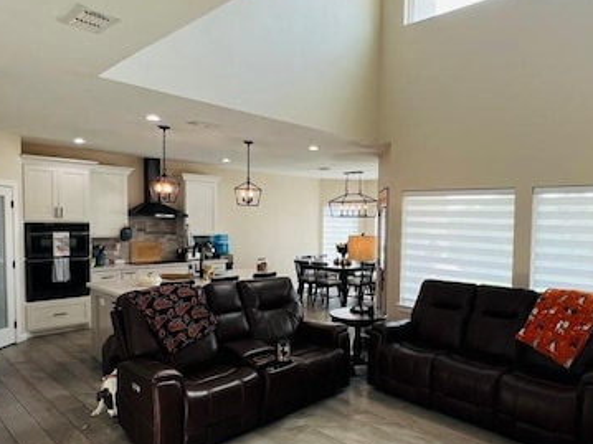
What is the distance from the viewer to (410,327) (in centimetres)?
415

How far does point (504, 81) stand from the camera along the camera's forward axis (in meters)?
4.14

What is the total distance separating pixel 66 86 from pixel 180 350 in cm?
229

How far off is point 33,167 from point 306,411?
492 centimetres

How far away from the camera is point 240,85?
4244mm

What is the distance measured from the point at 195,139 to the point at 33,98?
193 centimetres

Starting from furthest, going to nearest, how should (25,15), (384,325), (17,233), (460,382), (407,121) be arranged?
(17,233)
(407,121)
(384,325)
(460,382)
(25,15)

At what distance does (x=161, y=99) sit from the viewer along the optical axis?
407 centimetres

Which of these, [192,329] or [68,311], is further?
[68,311]

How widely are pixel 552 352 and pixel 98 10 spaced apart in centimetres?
367

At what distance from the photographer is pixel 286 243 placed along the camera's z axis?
32.7 feet

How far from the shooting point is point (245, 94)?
4.28m

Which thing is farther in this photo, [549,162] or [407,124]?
[407,124]

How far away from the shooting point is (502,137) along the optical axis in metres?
4.14

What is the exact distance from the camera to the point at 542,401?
2.70 meters

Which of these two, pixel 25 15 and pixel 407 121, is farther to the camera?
pixel 407 121

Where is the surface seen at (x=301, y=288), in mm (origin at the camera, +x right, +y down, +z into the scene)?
(186, 1340, 8670)

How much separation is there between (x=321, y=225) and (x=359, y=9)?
6.06m

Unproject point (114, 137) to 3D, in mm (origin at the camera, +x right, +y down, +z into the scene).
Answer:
(-2234, -1059, 6137)

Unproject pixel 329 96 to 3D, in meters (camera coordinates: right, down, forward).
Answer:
(0.42, -1.39, 4.91)

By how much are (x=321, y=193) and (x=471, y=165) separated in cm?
641

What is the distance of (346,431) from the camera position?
10.6 ft

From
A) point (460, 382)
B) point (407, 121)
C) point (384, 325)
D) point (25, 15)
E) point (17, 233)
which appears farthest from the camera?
point (17, 233)
